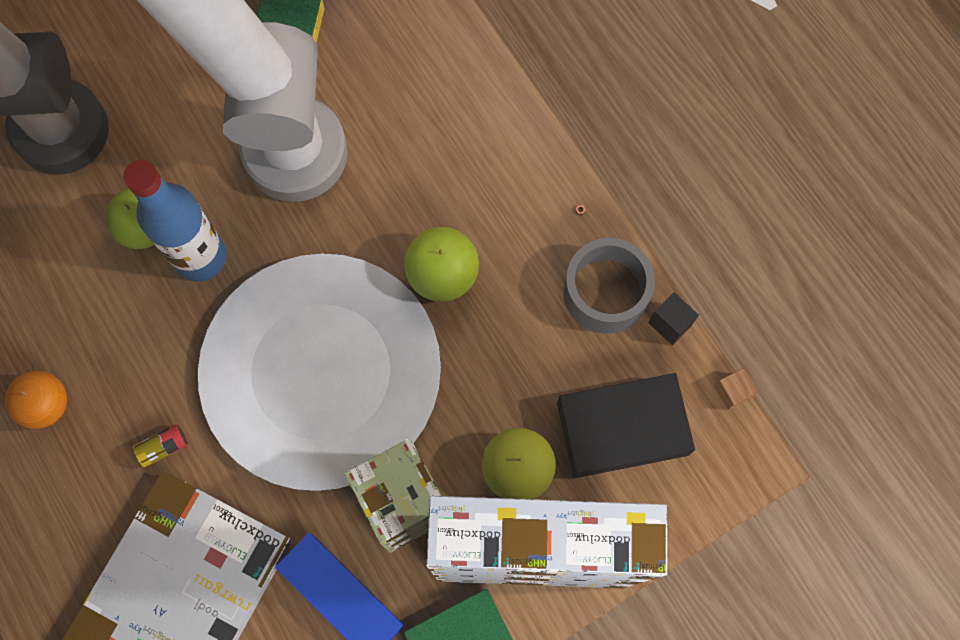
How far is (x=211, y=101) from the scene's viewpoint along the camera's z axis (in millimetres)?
1312

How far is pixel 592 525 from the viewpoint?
901 millimetres

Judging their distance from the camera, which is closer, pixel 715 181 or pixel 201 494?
pixel 201 494

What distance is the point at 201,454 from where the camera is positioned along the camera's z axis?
1.204 meters

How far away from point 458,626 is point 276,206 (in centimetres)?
50.1

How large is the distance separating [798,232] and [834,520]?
0.545m

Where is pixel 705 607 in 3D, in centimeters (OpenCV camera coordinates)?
(39.4, 50.3, 199.3)

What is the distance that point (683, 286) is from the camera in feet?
7.048

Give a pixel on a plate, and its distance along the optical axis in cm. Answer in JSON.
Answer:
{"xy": [317, 369], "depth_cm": 122.4}

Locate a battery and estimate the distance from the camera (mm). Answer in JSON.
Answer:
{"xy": [160, 445], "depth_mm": 1180}

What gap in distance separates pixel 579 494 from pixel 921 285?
122.8cm

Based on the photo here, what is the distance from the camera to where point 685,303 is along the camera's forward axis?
1199mm

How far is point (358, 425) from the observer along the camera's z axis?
120.8cm

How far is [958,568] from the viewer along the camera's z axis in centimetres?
201.1

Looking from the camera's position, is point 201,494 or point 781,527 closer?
point 201,494

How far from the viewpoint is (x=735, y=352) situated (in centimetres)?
211.4

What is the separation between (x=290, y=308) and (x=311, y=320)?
0.027 metres

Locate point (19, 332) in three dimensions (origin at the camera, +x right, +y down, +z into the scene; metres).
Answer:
(-0.501, 0.014, 1.239)

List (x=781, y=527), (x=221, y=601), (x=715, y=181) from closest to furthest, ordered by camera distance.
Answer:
(x=221, y=601) < (x=781, y=527) < (x=715, y=181)
